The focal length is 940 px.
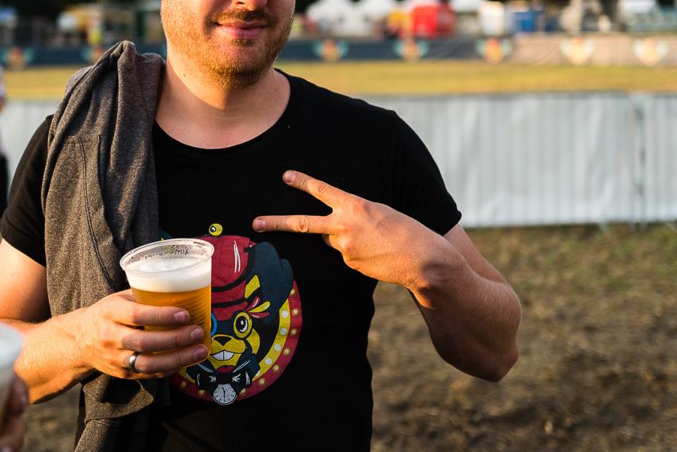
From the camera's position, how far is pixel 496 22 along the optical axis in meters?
55.6

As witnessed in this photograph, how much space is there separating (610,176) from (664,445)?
585 cm

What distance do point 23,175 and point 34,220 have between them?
0.41 ft

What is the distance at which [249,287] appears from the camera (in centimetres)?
233

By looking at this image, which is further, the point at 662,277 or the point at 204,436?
the point at 662,277

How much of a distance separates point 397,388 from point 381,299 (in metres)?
2.21

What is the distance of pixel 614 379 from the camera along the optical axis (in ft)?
21.5

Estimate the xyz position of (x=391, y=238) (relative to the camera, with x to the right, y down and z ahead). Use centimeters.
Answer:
(12, 3, 220)

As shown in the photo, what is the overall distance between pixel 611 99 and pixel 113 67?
9119 mm

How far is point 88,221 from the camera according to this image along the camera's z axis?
2.23 meters

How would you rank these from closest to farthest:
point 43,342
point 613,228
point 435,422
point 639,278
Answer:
1. point 43,342
2. point 435,422
3. point 639,278
4. point 613,228

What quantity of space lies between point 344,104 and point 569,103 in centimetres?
867

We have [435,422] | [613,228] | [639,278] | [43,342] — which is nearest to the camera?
[43,342]

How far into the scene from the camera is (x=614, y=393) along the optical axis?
632 cm

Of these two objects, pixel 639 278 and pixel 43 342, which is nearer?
pixel 43 342

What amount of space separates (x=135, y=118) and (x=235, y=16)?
364 mm

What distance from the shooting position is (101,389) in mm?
2207

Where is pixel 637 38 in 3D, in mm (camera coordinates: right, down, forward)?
(10761, -6875, 35271)

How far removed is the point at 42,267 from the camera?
8.00ft

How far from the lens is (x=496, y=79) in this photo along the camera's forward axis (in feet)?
96.2

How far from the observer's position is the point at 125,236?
2.21 metres

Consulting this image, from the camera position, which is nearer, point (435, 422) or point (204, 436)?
point (204, 436)

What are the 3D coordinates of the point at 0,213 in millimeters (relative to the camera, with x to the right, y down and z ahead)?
(-3450, -126, 9284)
